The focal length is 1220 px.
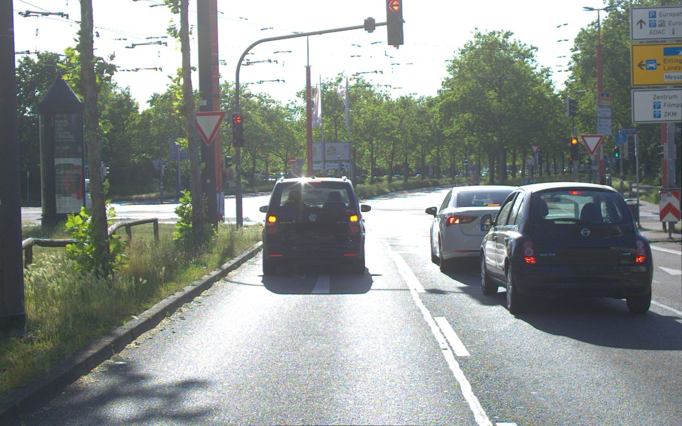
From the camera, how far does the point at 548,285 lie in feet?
44.9

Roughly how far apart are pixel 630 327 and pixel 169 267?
302 inches

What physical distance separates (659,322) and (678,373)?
3806mm

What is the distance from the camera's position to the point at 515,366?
10.2 metres

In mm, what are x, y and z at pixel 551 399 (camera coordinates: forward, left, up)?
(8690, -1516, -1354)

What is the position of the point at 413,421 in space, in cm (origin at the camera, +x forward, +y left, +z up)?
(798, -49, -139)

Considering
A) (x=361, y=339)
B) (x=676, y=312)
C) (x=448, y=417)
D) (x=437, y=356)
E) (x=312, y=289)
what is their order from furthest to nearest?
(x=312, y=289)
(x=676, y=312)
(x=361, y=339)
(x=437, y=356)
(x=448, y=417)

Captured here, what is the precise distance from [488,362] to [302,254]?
9683 millimetres

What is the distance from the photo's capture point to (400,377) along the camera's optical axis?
9.60 meters

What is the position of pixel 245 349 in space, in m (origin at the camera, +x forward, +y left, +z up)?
(11.17, 0.85, -1.28)

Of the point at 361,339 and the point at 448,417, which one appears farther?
the point at 361,339

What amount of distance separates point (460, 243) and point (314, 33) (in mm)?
10810

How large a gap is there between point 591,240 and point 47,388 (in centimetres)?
730

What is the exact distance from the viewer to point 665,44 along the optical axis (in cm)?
3398

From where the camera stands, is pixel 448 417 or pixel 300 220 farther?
pixel 300 220

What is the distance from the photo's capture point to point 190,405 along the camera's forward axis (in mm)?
8336

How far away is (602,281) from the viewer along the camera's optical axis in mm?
13703

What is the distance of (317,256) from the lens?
65.0ft

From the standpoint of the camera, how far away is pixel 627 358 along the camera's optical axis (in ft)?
35.0

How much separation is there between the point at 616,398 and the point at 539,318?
4.81 meters

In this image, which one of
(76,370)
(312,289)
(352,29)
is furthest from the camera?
(352,29)

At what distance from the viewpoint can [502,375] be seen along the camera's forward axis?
969cm

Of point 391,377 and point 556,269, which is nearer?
point 391,377
